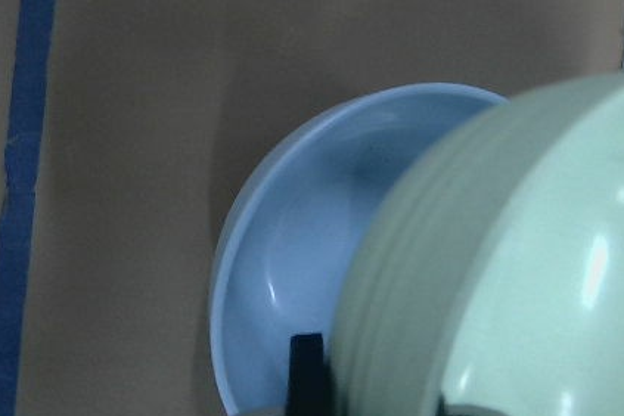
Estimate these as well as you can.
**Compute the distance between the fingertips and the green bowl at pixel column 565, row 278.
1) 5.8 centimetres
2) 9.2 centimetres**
2) 9.2 centimetres

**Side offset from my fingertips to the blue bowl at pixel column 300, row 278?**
1.4 centimetres to the left

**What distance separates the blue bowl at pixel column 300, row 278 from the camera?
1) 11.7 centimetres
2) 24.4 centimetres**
2) 24.4 centimetres

